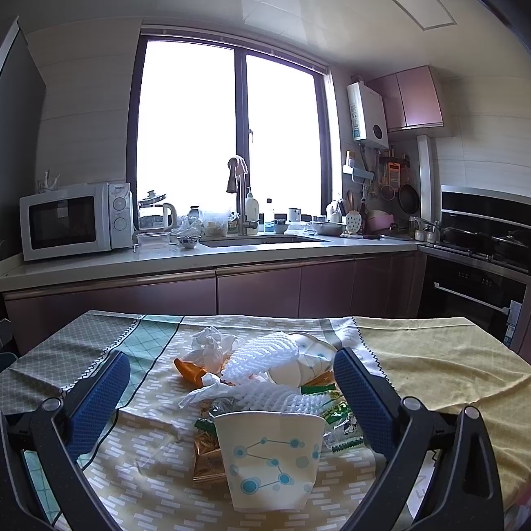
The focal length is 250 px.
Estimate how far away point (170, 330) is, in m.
0.455
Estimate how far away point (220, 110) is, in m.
1.289
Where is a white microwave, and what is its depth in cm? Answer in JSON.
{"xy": [77, 218], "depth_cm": 74.9}
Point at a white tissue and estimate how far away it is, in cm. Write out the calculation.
Pixel: (211, 345)
Opposite edges: (201, 367), (218, 330)
Span in pixels = sqrt((218 - 201)^2 + (367 - 330)^2) = 41 px
Real span: about 5.7 cm
Depth = focal length * real span / span in pixels = 250 * 5.7 / 41 = 34.8 cm
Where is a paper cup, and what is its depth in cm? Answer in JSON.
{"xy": [270, 452], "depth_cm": 14.7}
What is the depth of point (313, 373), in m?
0.282
